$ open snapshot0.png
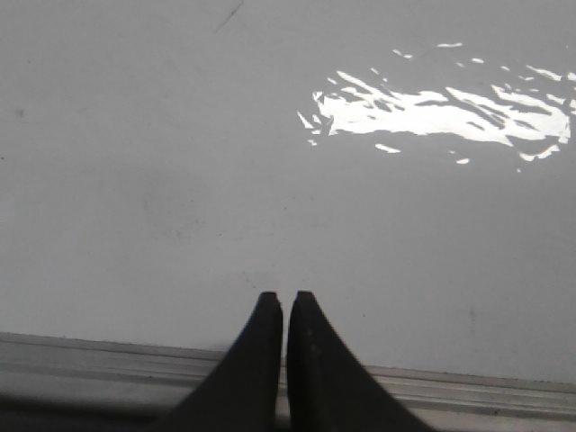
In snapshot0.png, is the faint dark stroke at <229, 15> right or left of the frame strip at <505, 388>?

Left.

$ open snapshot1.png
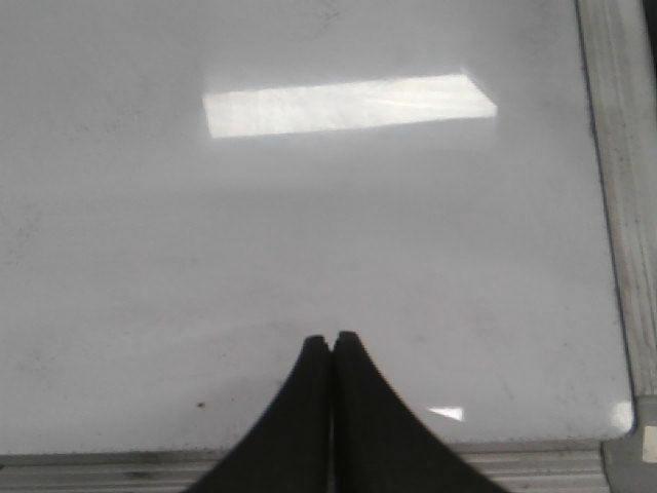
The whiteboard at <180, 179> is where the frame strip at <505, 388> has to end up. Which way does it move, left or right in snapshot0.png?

Left.

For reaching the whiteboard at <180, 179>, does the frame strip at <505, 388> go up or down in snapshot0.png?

Up.

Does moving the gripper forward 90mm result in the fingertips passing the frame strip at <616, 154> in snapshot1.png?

Yep.

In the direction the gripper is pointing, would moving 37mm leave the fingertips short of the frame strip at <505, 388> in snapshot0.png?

Nope.

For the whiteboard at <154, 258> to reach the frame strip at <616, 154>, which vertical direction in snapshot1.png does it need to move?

Up.

